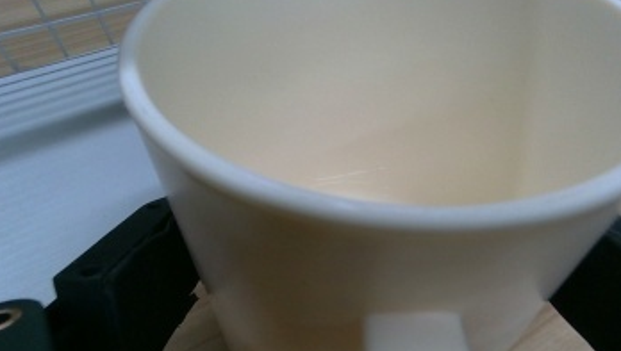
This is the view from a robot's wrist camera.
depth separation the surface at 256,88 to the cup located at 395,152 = 2.4 cm
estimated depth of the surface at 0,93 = 20.4 cm
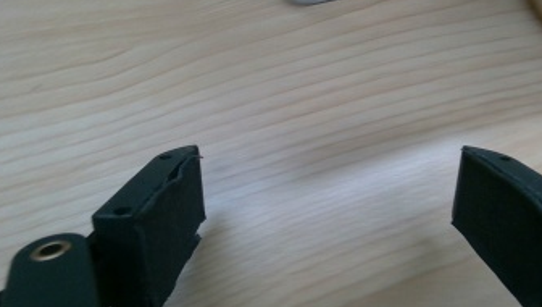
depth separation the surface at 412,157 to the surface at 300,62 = 2.3 cm
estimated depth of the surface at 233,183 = 11.8 cm
